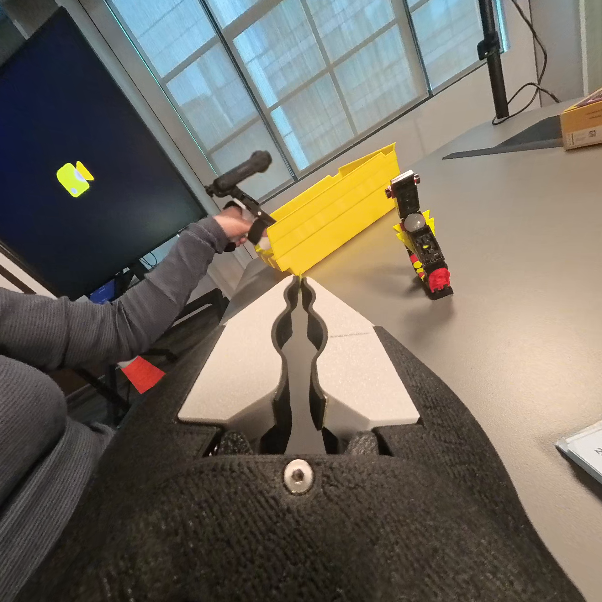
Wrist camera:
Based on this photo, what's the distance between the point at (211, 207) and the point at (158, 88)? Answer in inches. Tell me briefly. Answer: The point at (158, 88) lies at a distance from the point at (211, 207) of about 43.8 inches.
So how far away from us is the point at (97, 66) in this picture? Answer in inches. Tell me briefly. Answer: The point at (97, 66) sits 45.3 inches from the camera.
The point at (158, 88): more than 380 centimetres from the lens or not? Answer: No.
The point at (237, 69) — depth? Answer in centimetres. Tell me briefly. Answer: The point at (237, 69) appears at a camera distance of 237.8 centimetres.
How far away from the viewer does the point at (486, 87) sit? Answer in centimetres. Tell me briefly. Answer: Looking through the camera, the point at (486, 87) is about 244.3 centimetres away.
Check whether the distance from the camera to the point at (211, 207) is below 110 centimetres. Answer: No.
